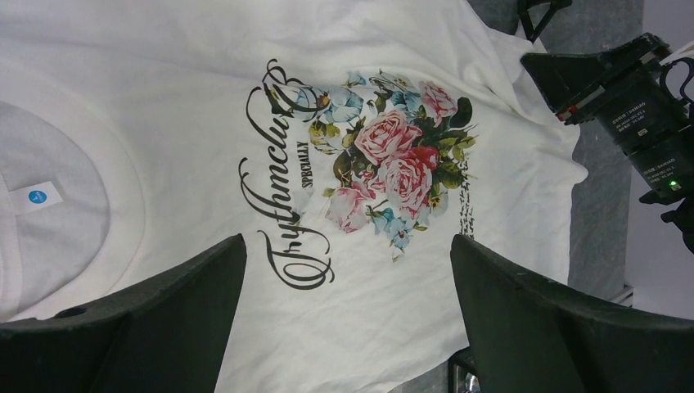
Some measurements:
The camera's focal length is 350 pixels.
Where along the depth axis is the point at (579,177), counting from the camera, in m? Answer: 0.577 m
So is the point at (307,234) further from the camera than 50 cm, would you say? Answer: No
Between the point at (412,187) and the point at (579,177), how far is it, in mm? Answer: 358 mm
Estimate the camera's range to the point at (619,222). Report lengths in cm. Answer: 68.8 cm
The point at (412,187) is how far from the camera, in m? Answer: 0.391 m
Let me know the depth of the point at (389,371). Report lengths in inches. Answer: 16.0 in
